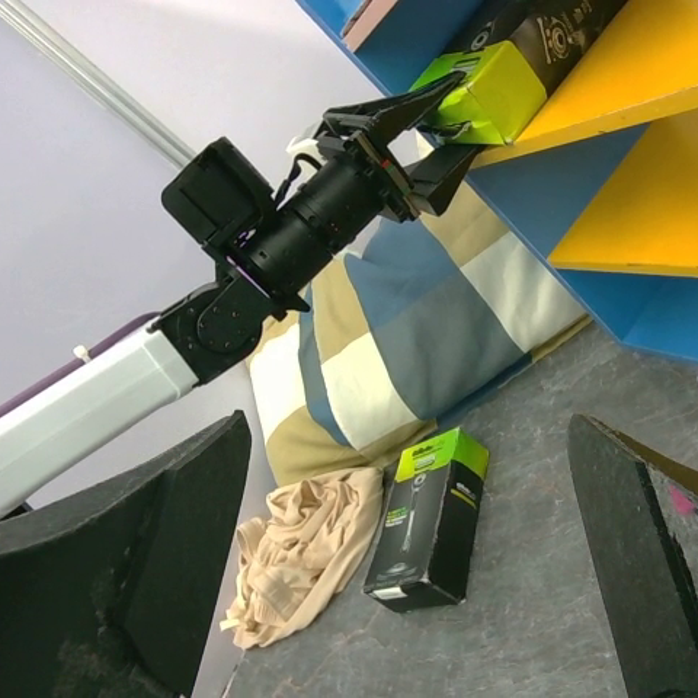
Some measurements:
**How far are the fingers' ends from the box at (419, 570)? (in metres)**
0.437 metres

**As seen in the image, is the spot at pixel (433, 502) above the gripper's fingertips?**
no

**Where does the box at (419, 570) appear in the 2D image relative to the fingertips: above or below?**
below

